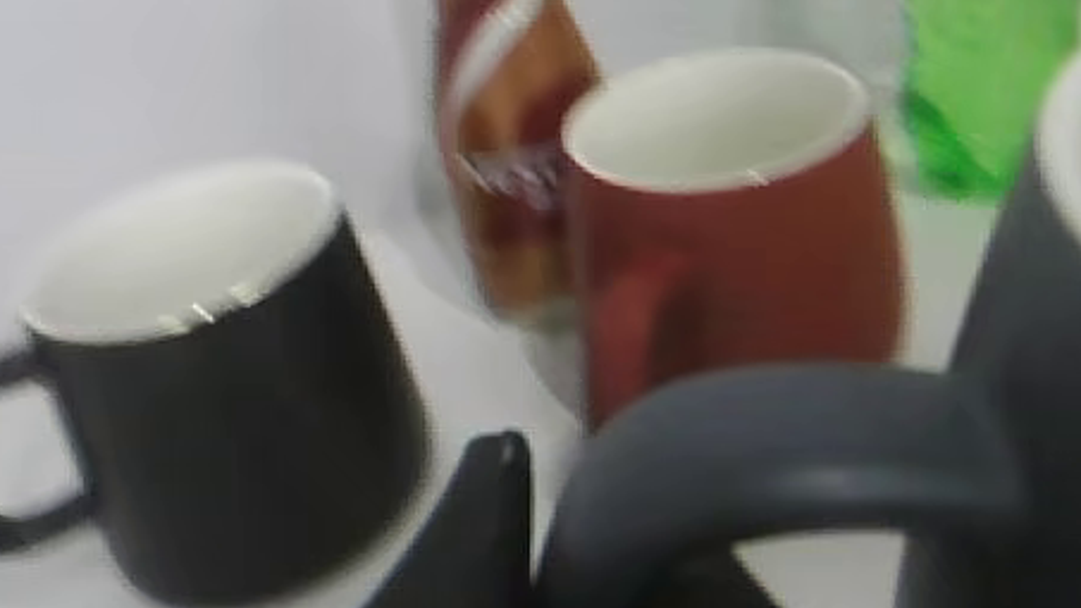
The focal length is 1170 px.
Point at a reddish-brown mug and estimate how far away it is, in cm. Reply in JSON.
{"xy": [731, 194], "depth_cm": 26.7}
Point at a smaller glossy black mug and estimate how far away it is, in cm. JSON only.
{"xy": [215, 354], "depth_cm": 26.4}
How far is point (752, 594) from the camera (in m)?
0.09
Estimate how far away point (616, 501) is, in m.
0.08
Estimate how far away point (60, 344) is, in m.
0.27
